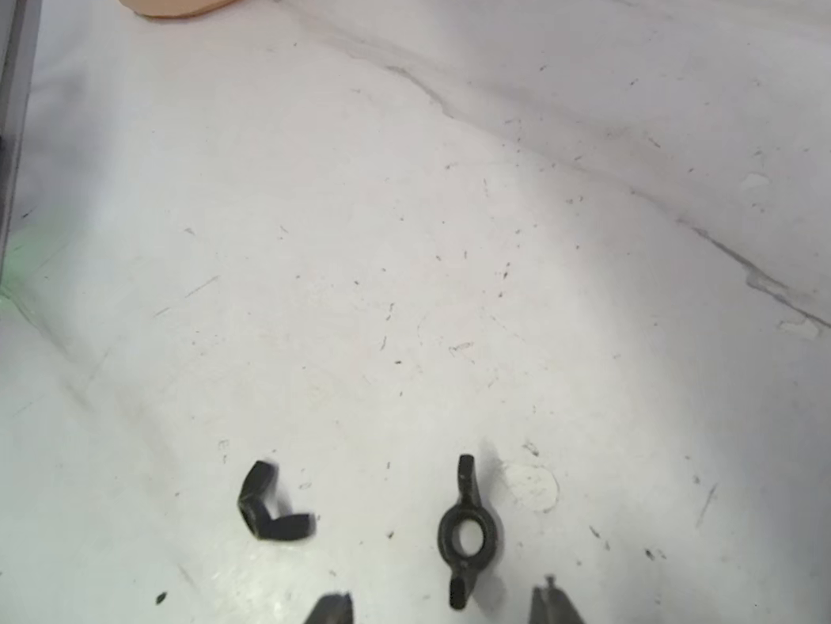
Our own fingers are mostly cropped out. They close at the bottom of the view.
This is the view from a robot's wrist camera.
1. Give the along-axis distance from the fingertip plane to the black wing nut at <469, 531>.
Around 1.8 inches to go.
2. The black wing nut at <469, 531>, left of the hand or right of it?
Right, that's it.
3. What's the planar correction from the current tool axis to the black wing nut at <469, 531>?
Move 0.5 inches to the right and 1.2 inches down.
